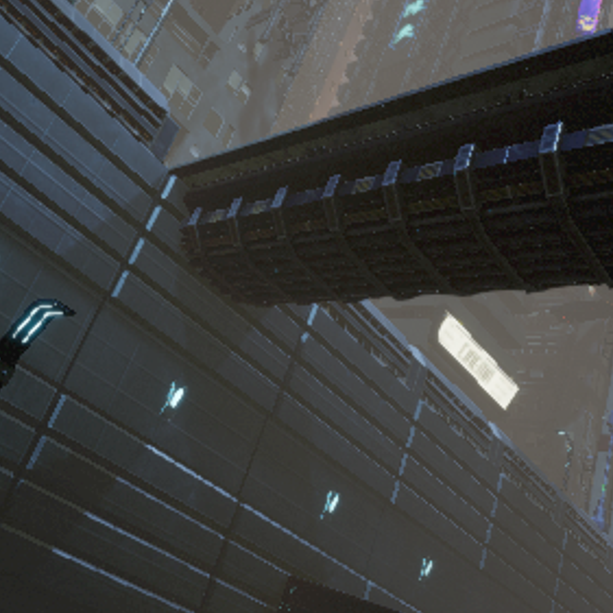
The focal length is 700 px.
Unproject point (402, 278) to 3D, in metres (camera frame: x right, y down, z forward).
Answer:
(1.73, -0.58, 14.20)

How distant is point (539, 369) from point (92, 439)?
58004mm

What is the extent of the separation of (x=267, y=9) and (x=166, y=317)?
27.9 meters

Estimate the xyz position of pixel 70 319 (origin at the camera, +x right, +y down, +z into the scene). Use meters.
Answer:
(-5.15, 0.28, 14.50)

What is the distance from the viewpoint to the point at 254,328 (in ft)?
60.9

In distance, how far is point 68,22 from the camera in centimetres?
1496

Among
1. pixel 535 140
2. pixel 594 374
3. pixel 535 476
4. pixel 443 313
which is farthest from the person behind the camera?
pixel 594 374

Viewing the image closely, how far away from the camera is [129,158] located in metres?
15.6

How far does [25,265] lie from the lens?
45.0ft

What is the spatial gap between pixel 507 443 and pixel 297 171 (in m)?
19.1

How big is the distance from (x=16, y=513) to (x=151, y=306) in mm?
5396

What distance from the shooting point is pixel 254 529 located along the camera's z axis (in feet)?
59.6

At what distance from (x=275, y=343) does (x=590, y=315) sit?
44537 millimetres

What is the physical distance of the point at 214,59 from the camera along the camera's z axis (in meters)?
37.2

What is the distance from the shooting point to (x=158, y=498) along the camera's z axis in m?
16.1

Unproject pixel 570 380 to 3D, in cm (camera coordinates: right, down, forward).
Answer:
(2155, 615, 6500)

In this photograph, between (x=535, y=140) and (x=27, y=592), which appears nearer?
(x=535, y=140)

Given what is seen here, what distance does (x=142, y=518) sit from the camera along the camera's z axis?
611 inches

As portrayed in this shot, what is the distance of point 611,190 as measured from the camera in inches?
421

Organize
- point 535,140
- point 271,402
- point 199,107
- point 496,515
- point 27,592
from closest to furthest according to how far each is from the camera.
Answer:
point 535,140 → point 27,592 → point 271,402 → point 496,515 → point 199,107

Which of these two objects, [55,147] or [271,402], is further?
[271,402]

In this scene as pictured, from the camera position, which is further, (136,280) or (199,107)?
(199,107)

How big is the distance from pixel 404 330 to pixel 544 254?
3539cm
